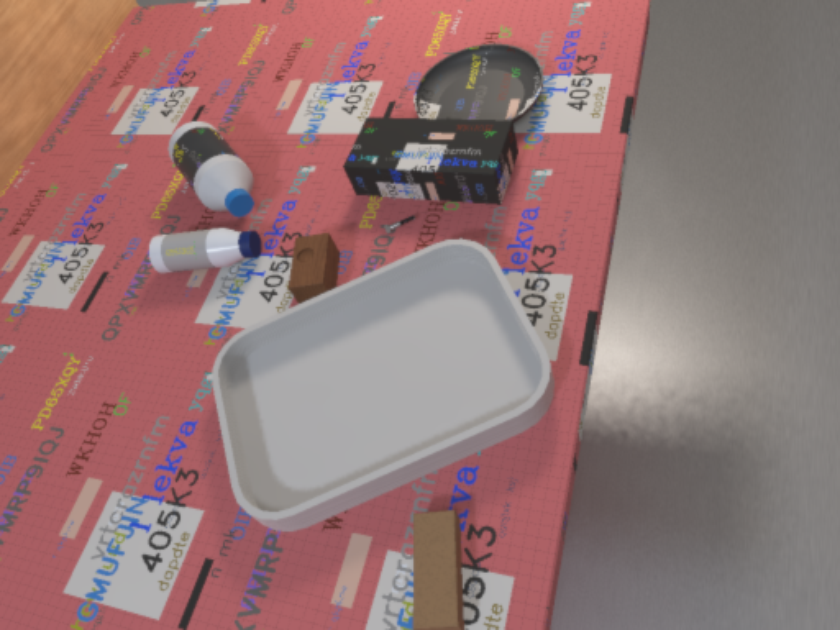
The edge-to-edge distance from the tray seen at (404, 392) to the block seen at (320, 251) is 9 mm.
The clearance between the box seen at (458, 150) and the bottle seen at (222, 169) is 113 mm.
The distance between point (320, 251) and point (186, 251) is 162 mm.
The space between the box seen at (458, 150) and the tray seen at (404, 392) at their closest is 73 mm.
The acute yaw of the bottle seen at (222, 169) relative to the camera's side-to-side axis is 56 degrees.
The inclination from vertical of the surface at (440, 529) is 90 degrees.
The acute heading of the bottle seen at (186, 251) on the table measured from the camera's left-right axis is 5 degrees.
